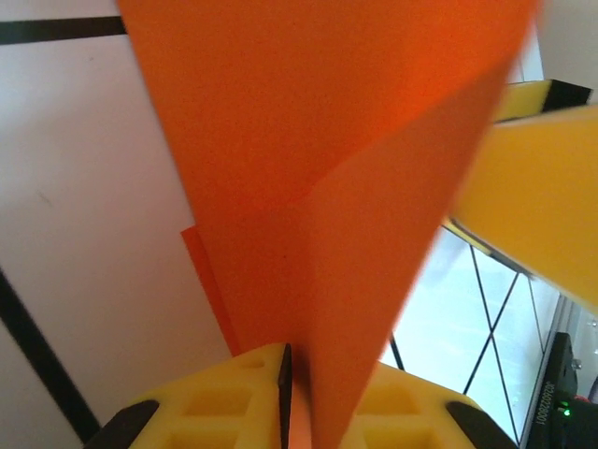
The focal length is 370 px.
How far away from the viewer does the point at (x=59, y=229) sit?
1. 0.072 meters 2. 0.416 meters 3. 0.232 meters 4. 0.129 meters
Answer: 1
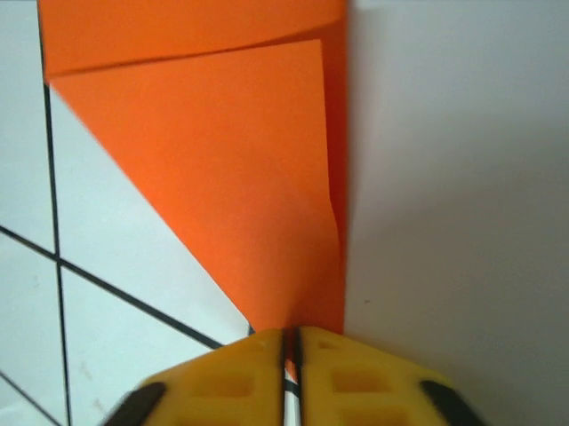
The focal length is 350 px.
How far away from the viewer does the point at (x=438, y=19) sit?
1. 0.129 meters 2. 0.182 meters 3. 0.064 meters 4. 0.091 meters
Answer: 3
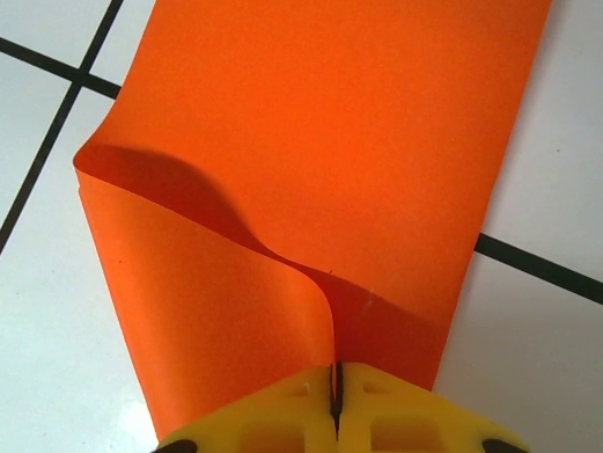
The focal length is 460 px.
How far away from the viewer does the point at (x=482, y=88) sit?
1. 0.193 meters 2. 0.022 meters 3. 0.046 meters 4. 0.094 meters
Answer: 4
